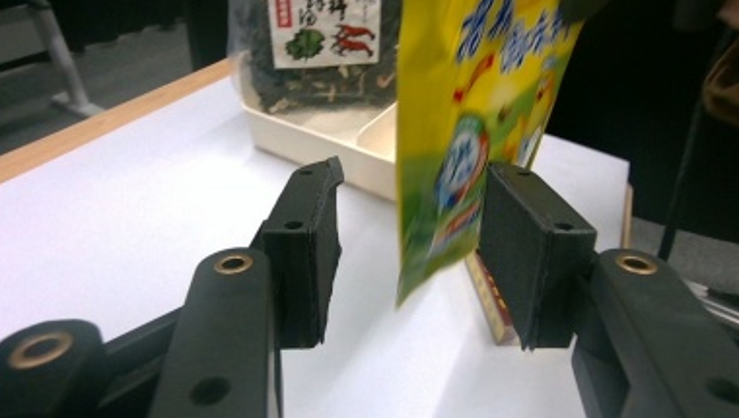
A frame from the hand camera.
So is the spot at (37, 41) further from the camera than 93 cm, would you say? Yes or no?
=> yes
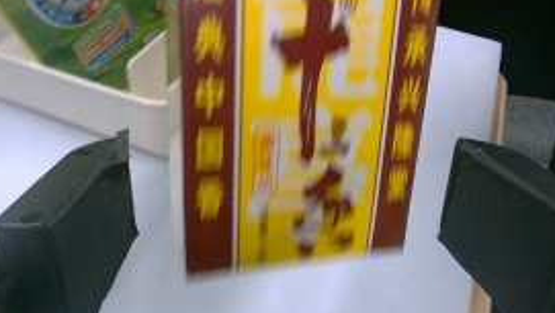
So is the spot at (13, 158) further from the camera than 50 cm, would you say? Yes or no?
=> no
